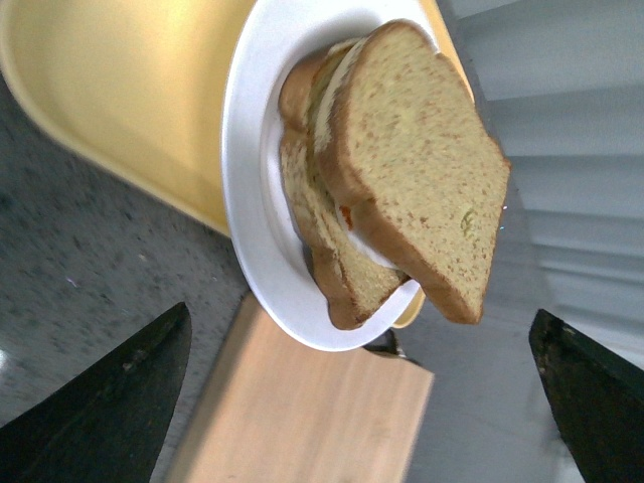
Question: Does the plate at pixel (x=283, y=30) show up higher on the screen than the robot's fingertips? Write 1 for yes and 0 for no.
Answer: 1.

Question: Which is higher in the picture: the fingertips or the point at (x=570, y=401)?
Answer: The fingertips.

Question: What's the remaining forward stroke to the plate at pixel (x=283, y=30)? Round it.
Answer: 10cm.

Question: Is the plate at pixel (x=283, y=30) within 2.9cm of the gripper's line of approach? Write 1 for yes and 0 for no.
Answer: 0

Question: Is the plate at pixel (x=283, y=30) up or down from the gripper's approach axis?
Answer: Up.

